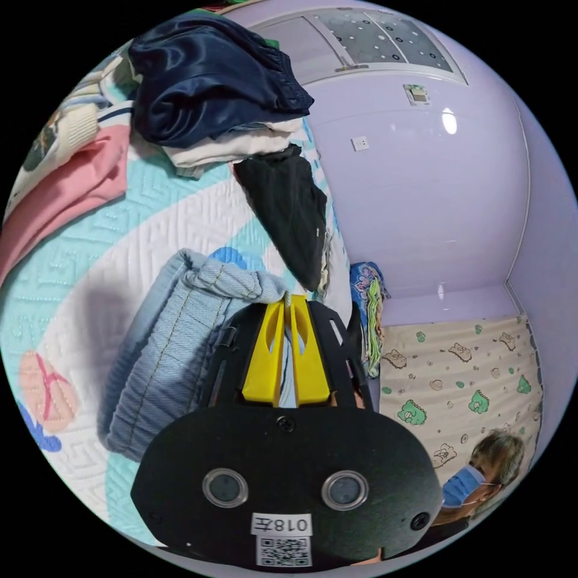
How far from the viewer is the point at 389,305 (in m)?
1.72

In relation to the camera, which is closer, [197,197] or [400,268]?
[197,197]

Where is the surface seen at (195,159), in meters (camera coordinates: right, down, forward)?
(-0.096, -0.135, 0.122)

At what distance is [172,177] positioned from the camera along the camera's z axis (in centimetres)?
12.6

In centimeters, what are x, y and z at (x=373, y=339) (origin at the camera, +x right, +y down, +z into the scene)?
(59.7, 33.1, 110.8)

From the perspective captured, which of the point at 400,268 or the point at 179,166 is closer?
the point at 179,166

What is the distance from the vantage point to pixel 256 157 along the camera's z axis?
0.25 meters

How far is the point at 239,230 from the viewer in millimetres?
232

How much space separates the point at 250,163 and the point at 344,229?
1297mm

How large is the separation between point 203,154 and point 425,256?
6.025 feet

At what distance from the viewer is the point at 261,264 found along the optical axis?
282 millimetres

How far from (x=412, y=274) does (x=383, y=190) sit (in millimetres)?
941

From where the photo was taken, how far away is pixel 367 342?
1.09m

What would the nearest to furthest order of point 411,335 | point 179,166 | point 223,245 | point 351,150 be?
point 179,166, point 223,245, point 351,150, point 411,335

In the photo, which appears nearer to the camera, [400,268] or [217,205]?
[217,205]

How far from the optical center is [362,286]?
1.35 meters

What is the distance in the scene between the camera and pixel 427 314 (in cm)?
142.9

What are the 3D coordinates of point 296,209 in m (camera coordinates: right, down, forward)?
(0.012, -0.179, 0.332)

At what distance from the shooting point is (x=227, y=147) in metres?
0.15

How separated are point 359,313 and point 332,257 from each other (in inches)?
19.66

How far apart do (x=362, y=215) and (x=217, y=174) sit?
131.7cm

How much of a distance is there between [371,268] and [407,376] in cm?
102.0

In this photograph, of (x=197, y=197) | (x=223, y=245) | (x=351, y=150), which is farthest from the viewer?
(x=351, y=150)
